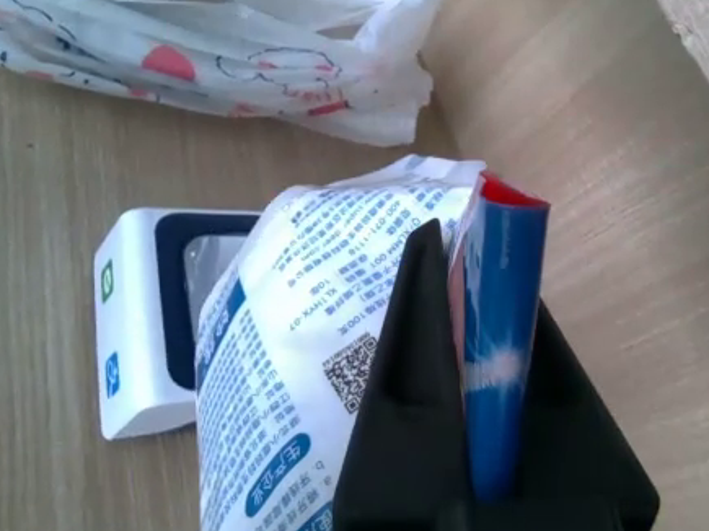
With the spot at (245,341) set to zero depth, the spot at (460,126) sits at 38.1cm.
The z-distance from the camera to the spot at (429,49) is 55.4cm.
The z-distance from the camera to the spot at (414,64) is 39.8cm.
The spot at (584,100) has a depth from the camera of 40.9cm.
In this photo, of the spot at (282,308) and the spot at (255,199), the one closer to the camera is the spot at (282,308).
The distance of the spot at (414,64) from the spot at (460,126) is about 13.7cm.
